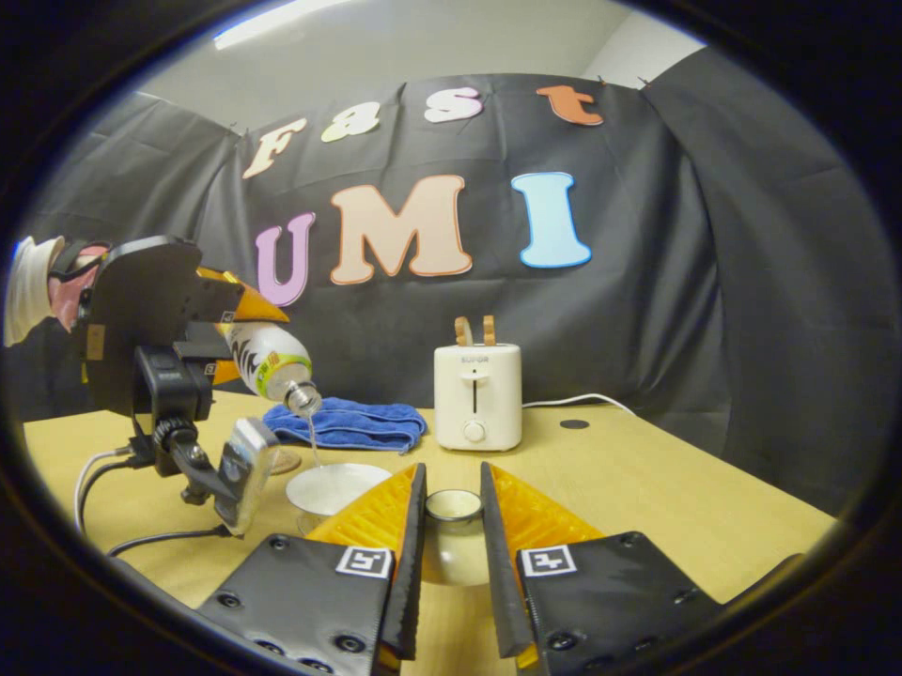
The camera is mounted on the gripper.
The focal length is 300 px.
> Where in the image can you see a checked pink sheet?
I can't see the checked pink sheet here.
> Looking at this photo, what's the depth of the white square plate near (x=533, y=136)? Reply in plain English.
I can't see the white square plate here.
> Is there a folded blue cloth in view? (yes/no)
yes
> Where in the image do you see a wooden table, and how far from the camera (in inches)?
(x=662, y=507), 8.1in
> Find a white toaster and give the pixel.
(x=477, y=395)
